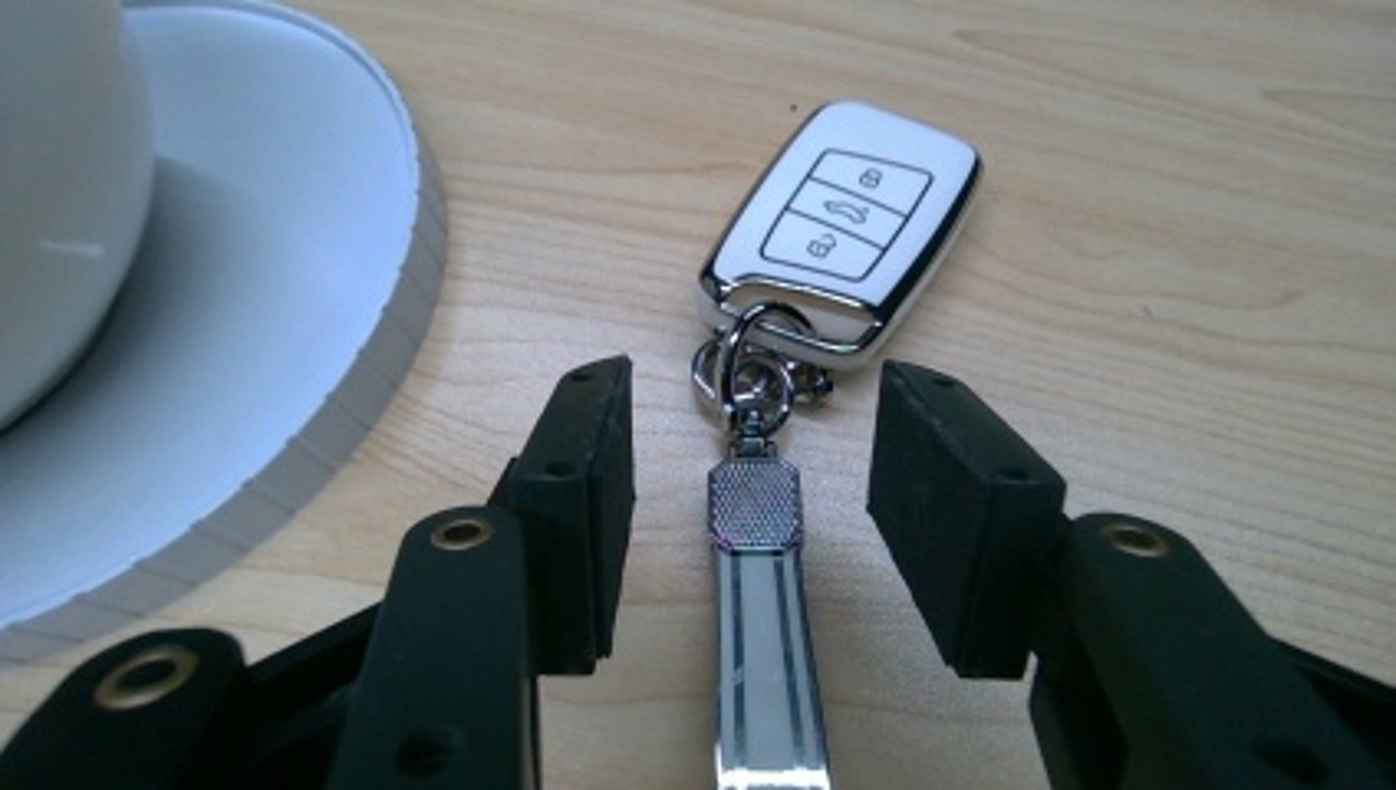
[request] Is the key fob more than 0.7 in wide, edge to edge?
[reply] Yes.
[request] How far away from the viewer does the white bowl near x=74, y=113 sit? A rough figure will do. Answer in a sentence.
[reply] The camera sees the white bowl near x=74, y=113 at a depth of 4 in.
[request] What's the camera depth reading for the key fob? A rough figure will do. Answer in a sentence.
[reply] Seen from the camera, the key fob lies at a depth of 5 in.
